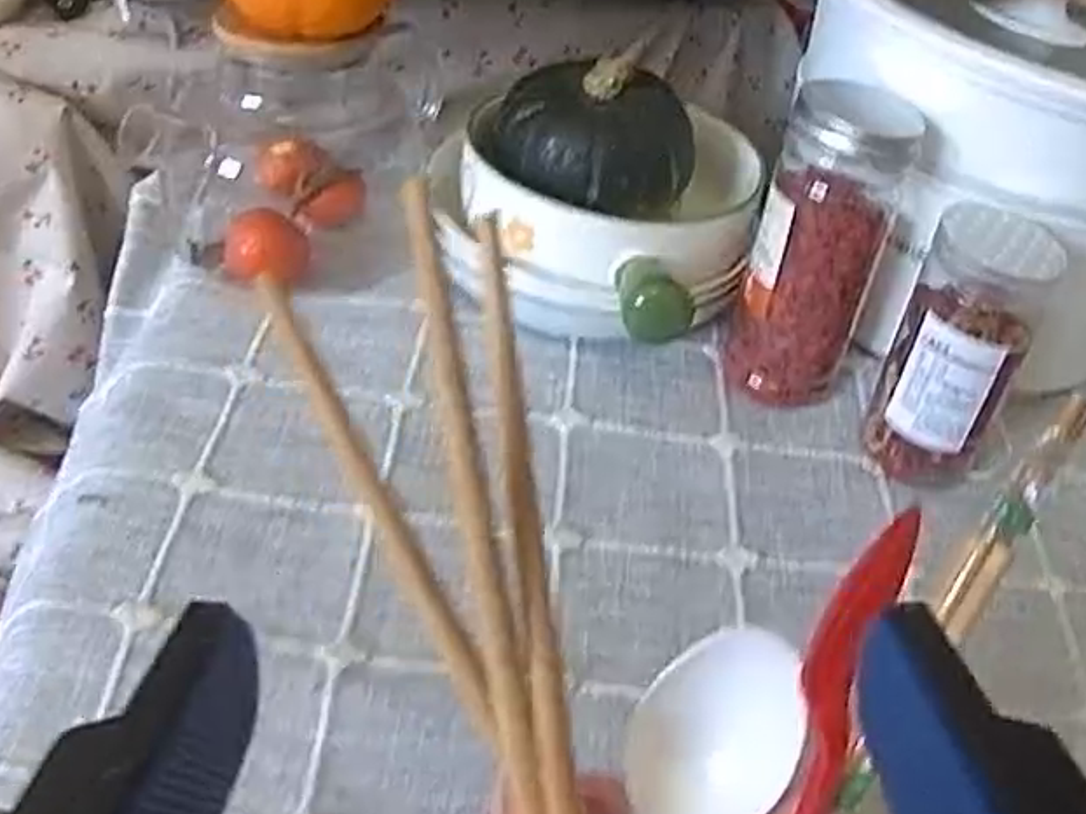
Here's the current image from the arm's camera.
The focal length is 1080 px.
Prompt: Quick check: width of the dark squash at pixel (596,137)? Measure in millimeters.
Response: 96

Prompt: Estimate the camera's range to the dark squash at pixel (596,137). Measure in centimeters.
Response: 49

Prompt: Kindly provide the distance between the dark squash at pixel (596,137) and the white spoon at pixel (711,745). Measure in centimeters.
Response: 34

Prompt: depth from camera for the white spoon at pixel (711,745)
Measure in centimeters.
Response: 21

